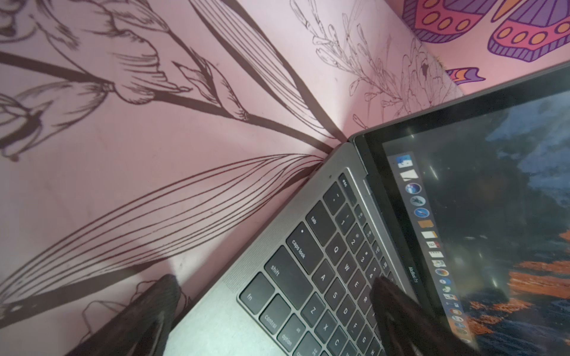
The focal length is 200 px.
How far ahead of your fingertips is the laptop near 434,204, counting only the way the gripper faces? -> ~5.5 cm
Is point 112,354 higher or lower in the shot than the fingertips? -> lower
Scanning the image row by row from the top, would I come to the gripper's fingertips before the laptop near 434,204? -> no
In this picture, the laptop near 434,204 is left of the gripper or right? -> right
